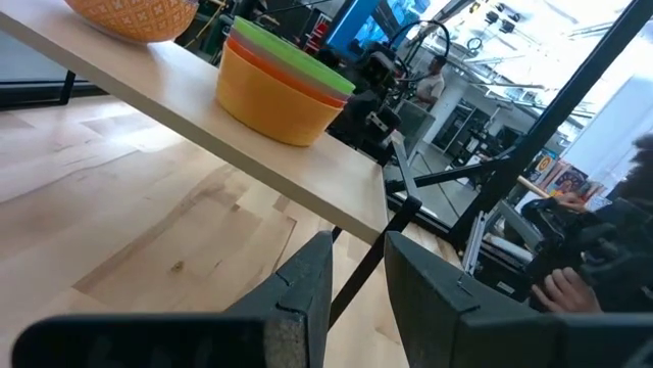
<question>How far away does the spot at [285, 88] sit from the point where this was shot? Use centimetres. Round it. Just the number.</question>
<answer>25</answer>
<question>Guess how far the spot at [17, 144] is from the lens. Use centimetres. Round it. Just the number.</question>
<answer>33</answer>
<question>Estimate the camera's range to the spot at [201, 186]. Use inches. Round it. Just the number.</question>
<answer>17</answer>
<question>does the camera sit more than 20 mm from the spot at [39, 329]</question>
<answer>Yep</answer>
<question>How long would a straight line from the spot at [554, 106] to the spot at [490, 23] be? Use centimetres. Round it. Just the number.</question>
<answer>351</answer>
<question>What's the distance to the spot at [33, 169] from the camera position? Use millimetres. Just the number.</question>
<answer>315</answer>
